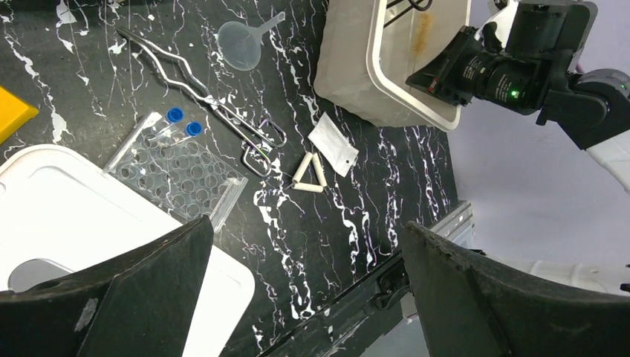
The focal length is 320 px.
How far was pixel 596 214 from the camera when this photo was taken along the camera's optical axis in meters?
0.634

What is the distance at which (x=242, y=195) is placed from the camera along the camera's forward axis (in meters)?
0.425

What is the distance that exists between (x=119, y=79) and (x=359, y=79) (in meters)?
0.277

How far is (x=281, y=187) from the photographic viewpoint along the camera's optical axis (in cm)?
46.6

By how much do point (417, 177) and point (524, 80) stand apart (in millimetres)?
336

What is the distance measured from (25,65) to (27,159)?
87 millimetres

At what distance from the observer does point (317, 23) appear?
0.513m

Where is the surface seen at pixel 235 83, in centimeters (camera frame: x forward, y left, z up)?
(42.0, 9.7, 12.8)

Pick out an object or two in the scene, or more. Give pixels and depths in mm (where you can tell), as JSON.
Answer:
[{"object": "slide pouch", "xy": [333, 145], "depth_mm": 525}, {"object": "white triangle", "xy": [310, 175], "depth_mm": 499}, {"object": "well plate", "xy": [178, 171], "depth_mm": 369}, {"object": "clear funnel", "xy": [241, 44]}]

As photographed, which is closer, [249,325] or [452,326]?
[452,326]

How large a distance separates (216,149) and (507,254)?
0.760m

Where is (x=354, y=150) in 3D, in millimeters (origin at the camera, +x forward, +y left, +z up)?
(555, -77, 53)

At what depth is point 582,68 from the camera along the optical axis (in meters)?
0.578

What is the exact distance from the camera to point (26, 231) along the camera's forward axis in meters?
0.278

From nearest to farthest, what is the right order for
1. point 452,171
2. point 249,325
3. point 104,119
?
point 104,119 < point 249,325 < point 452,171

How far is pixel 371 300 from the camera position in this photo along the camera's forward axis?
589mm

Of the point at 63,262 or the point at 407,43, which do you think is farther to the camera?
the point at 407,43

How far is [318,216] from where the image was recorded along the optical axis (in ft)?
1.668
